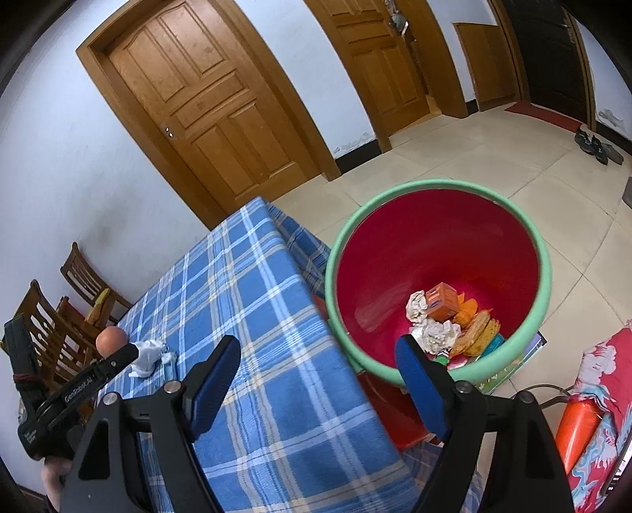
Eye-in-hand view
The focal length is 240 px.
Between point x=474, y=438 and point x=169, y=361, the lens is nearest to point x=474, y=438.
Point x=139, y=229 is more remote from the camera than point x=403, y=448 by 1181 millimetres.
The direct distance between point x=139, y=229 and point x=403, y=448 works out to 1842 millimetres.
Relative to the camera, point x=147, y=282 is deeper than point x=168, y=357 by 1364 millimetres.
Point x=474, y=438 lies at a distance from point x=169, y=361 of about 319 millimetres.
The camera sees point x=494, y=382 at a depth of 299 millimetres.
